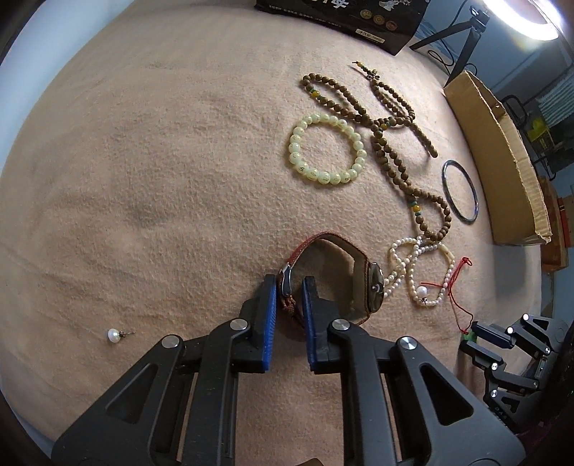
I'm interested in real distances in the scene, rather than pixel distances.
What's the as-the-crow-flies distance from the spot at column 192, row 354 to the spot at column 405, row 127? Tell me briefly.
Roughly 237 mm in a straight line.
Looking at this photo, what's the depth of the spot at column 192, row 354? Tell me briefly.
63 mm, roughly.
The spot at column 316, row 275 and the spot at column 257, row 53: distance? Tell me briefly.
Straight line: 204 mm.
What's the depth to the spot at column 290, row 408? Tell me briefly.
It's about 102 mm away.
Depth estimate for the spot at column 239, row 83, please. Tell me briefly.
The spot at column 239, row 83 sits about 147 mm away.
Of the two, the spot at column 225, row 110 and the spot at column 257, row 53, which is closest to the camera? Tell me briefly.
The closer one is the spot at column 225, row 110.
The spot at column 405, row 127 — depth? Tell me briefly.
About 180 mm from the camera.
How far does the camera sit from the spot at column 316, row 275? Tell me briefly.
Roughly 126 mm from the viewpoint.
